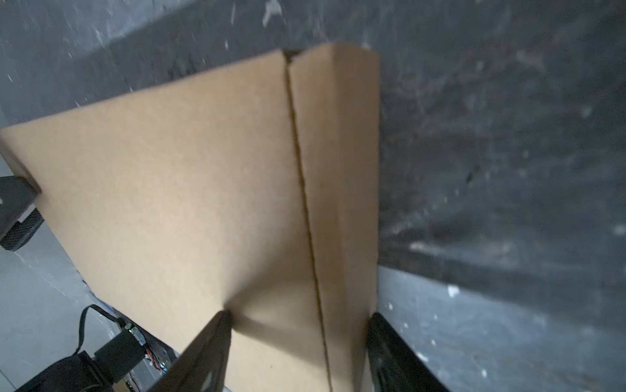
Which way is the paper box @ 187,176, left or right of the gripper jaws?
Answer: Left
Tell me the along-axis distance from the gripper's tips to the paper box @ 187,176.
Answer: 1.0 centimetres
